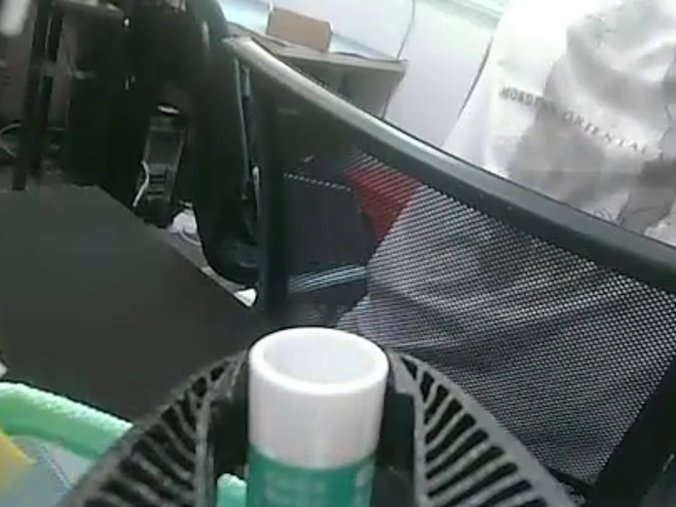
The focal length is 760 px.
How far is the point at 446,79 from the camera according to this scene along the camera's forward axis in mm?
2348

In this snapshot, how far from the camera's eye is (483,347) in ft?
2.069

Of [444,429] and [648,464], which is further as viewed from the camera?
[648,464]

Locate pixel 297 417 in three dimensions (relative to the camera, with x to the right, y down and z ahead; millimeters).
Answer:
(-6, 25, 114)

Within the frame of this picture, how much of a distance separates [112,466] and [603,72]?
2.084ft

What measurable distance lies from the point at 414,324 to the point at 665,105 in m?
0.278

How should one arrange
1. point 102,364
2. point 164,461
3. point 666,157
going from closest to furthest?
1. point 164,461
2. point 102,364
3. point 666,157

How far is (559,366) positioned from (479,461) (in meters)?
0.534

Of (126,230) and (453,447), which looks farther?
(126,230)

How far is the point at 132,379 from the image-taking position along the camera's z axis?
1.546 ft

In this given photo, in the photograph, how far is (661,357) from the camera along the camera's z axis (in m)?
0.556

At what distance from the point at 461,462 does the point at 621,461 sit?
575 millimetres

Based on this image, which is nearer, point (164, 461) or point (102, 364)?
point (164, 461)

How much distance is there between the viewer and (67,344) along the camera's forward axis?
1.592ft

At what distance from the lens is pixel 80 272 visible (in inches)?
22.39

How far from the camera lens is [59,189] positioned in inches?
27.12

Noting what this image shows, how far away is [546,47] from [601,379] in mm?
303

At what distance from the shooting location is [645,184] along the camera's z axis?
2.047 ft

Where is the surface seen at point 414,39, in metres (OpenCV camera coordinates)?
(0.240, -0.668, 2.380)

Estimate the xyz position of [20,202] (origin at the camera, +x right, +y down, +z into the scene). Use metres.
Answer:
(-0.261, -0.042, 0.644)

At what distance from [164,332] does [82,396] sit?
0.092 m

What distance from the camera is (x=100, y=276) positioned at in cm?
57.1

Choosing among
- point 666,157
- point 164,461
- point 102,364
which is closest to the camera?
point 164,461
